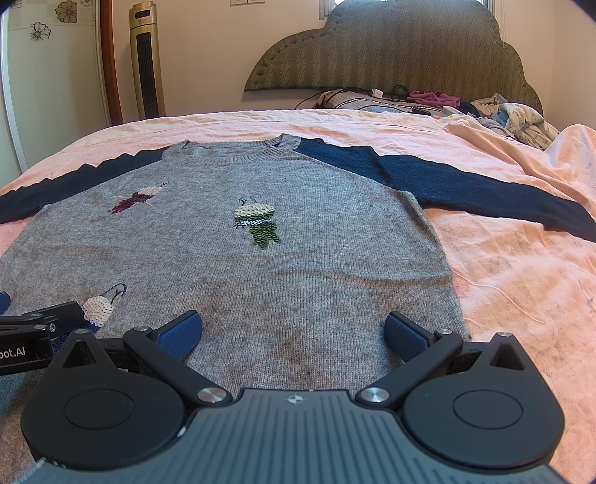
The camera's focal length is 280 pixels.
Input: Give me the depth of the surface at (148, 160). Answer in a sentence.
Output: From the viewpoint of this photo, the surface at (148, 160) is 35.2 centimeters away.
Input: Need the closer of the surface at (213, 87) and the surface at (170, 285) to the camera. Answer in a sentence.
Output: Comparing the surface at (213, 87) and the surface at (170, 285), the smaller distance from the camera belongs to the surface at (170, 285).
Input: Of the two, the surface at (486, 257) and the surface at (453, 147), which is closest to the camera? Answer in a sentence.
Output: Between the surface at (486, 257) and the surface at (453, 147), the one closer to the camera is the surface at (486, 257).
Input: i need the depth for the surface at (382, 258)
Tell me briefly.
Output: The depth of the surface at (382, 258) is 18.4 centimeters.
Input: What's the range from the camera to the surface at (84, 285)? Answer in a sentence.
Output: The distance from the camera to the surface at (84, 285) is 15.9 centimeters.
